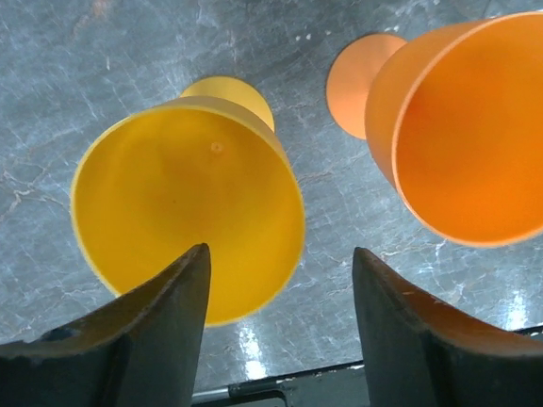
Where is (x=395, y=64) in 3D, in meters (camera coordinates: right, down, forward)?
(0.048, -0.054, 0.155)

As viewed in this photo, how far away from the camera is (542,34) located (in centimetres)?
13.8

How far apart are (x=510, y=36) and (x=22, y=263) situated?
0.359 meters

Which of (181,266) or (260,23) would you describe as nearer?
(181,266)

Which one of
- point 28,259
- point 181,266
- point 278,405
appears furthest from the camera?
point 278,405

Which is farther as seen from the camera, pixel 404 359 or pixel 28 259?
pixel 28 259

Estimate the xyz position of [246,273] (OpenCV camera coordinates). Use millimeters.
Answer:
(-10, 29, 171)

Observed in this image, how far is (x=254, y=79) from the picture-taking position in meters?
0.285

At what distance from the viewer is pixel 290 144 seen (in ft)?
0.996

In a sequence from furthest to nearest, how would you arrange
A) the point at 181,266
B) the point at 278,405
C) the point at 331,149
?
the point at 278,405
the point at 331,149
the point at 181,266

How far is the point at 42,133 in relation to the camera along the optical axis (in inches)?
11.54

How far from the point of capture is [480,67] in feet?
0.615

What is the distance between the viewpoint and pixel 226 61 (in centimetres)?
28.0

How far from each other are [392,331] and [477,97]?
0.157m

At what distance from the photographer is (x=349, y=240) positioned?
33.6 cm

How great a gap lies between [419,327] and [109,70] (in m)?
0.270

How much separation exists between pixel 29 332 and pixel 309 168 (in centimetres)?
27.7

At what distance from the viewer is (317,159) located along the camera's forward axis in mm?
309

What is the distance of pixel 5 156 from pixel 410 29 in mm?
301

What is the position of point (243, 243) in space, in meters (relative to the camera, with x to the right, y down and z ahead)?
(-0.012, 0.018, 0.181)

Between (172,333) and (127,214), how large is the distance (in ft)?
0.273

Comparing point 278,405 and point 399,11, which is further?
point 278,405

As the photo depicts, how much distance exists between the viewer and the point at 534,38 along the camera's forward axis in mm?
143
